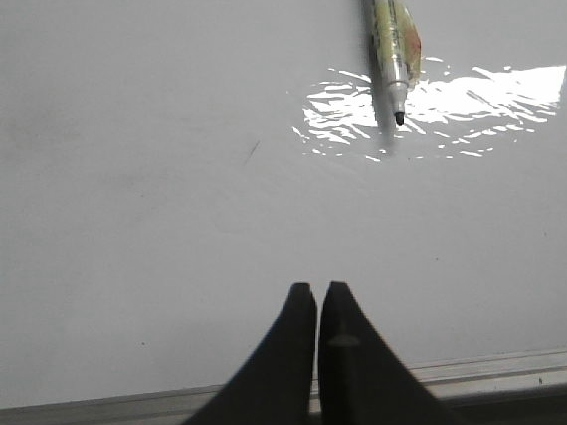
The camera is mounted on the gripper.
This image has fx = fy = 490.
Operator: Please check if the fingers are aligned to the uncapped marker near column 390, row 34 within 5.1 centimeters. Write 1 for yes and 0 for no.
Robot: 0
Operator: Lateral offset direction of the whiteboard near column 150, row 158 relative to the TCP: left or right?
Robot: Left for the whiteboard near column 150, row 158.
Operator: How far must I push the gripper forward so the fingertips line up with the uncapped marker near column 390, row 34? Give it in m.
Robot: About 0.203 meters along the axis.
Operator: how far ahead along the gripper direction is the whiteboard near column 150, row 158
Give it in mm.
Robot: About 172 millimeters along the axis.
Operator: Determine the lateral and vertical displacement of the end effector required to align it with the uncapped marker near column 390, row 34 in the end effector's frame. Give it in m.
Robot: Move the gripper 0.045 meters right and 0.050 meters up.
